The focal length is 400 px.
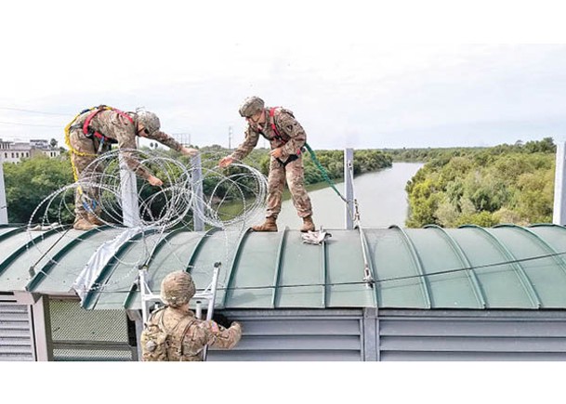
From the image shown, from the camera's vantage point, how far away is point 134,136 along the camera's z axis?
616 cm

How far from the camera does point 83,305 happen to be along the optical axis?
4.67 meters

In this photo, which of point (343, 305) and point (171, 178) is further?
point (171, 178)

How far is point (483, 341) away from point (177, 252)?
3898 millimetres

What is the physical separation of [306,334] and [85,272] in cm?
286

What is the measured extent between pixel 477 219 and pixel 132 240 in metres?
23.5

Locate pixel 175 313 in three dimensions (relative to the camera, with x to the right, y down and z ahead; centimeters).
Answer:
(-106, 109, 394)

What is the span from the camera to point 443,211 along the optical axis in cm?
2970

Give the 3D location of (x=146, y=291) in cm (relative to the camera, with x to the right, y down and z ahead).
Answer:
(-159, 104, 467)

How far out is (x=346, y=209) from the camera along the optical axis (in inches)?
282

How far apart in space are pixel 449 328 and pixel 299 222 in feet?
8.92

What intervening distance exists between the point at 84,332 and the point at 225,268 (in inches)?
85.5

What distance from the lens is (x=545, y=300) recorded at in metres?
4.31

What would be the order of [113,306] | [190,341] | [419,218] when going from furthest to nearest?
[419,218], [113,306], [190,341]

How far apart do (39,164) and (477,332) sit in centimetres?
1387

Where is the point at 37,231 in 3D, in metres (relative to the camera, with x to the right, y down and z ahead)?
(-3.99, 0.48, 6.54)

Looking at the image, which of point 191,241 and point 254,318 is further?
point 191,241

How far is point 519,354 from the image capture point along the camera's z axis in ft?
14.3

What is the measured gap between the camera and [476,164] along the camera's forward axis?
107ft

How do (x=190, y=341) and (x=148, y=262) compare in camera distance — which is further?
(x=148, y=262)

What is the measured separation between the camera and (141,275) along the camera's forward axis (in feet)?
14.7

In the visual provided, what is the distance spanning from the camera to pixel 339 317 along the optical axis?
4414mm

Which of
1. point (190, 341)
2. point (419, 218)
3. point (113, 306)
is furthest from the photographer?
point (419, 218)
